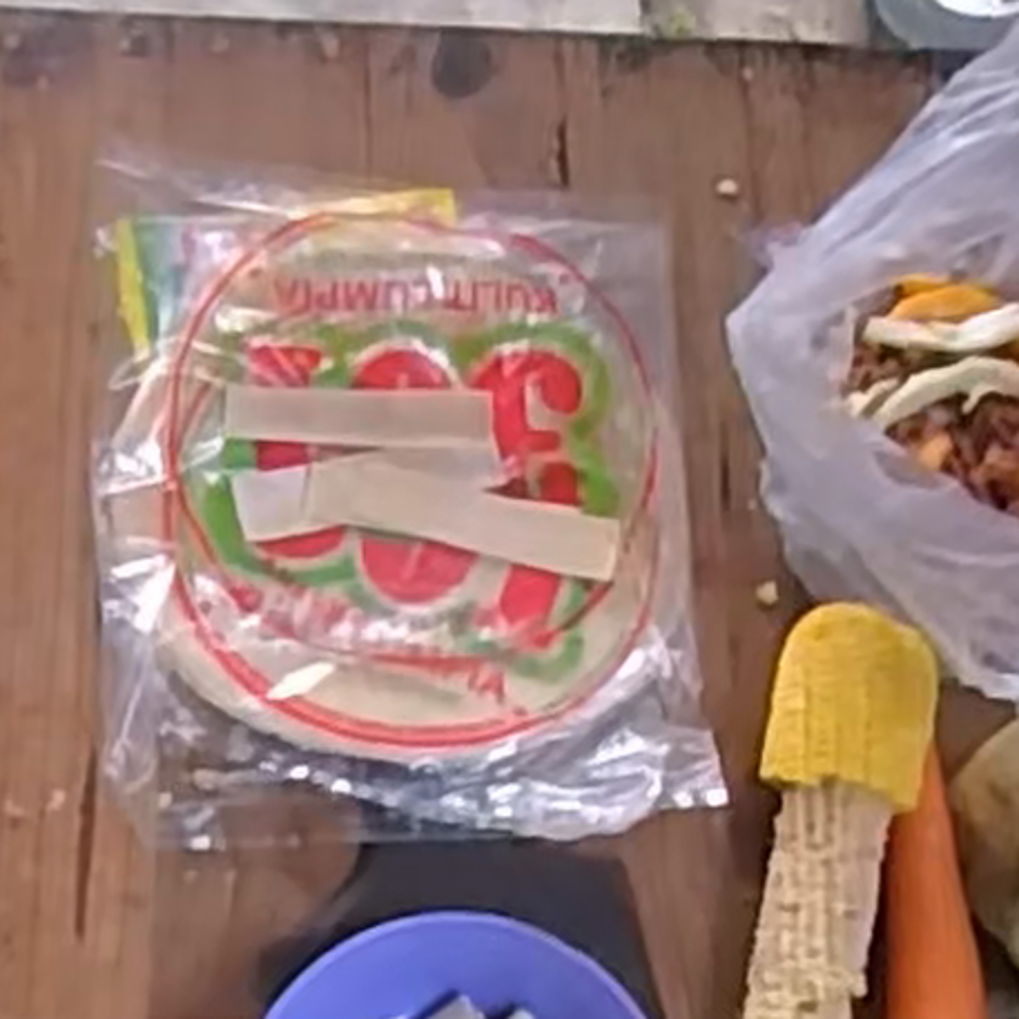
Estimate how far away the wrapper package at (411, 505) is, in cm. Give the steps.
Endpoints: (420, 186), (415, 831)
Physical size ≈ 24.9 cm
Size in pixels = √((420 − 415)² + (831 − 186)²) = 645 px
Focal length ≈ 1680 px
Distance = focal length × physical size ÷ size in pixels = 1680 × 24.9 ÷ 645 = 64.9 cm
